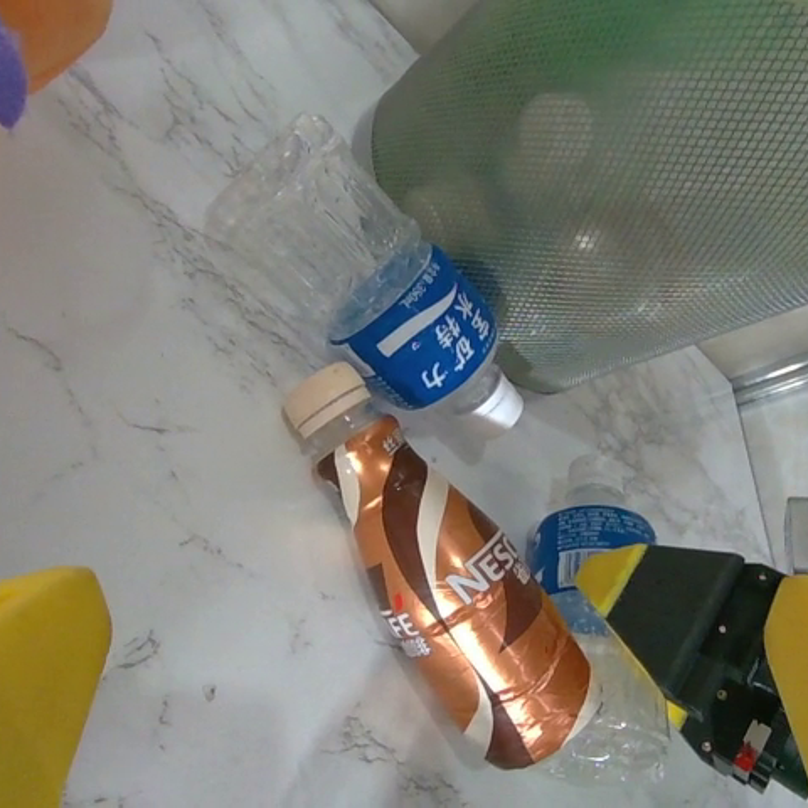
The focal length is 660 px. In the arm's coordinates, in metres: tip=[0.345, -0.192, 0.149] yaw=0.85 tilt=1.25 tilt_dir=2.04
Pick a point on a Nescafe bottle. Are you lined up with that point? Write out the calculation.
Nescafe bottle: at (458, 590)
Where the gripper would land if it went straight down: (52, 691)
Offset right in the image: about 0.108 m
Offset up in the image: about 0.043 m
Image right, in the arm's axes = (cos(yaw), sin(yaw)) = (cos(0.85), sin(0.85)) = (0.660, 0.751)
Image up, in the arm's axes = (-sin(yaw), cos(yaw)) = (-0.751, 0.660)
Move = offset right * image right + offset up * image up = 0.108 * (0.660, 0.751) + 0.043 * (-0.751, 0.660) = (0.039, 0.109) m
Goal = tip + move = (0.345, -0.192) + (0.039, 0.109) = (0.384, -0.083) m
Length of the move = sqrt(0.039^2 + 0.109^2) = 0.116 m
Lined up (within 0.02 m)? 0.116 >= 0.02, so no
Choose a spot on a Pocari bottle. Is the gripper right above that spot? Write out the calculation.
Pocari bottle: at (584, 539)
Where the gripper would land if it went straight down: (52, 691)
Offset right in the image: about 0.206 m
Offset up in the image: about 0.089 m
Image right, in the arm's axes = (cos(yaw), sin(yaw)) = (cos(0.85), sin(0.85)) = (0.660, 0.751)
Image up, in the arm's axes = (-sin(yaw), cos(yaw)) = (-0.751, 0.660)
Move = offset right * image right + offset up * image up = 0.206 * (0.660, 0.751) + 0.089 * (-0.751, 0.660) = (0.069, 0.213) m
Goal = tip + move = (0.345, -0.192) + (0.069, 0.213) = (0.414, 0.021) m
Length of the move = sqrt(0.069^2 + 0.213^2) = 0.224 m
Lined up (within 0.02 m)? 0.224 >= 0.02, so no
